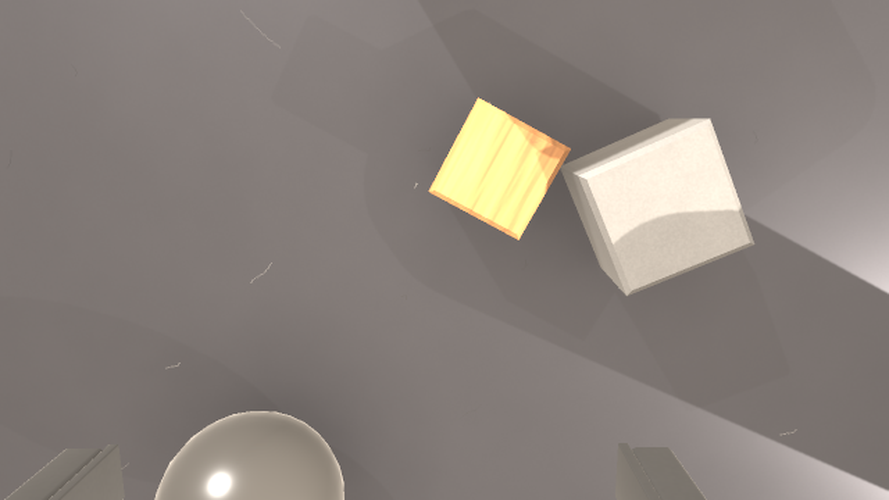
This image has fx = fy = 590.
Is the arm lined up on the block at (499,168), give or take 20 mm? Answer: no
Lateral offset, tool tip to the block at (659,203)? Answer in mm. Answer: 69 mm to the right
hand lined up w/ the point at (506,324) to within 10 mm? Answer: no
